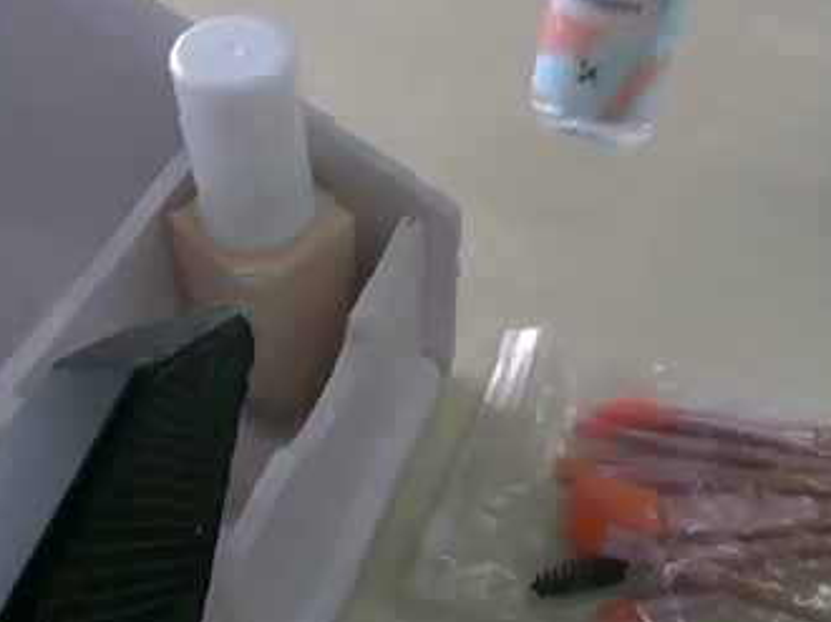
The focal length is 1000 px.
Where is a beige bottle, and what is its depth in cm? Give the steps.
Position in the image: (263, 237)
Edges: (172, 212), (348, 212)
Apparent span = 348 - 172 = 176 px
True span ~ 3.8 cm
Distance = focal length * true span / apparent span = 1000 * 3.8 / 176 = 21.6 cm
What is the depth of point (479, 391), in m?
0.278
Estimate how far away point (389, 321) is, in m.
0.222
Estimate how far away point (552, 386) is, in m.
0.280
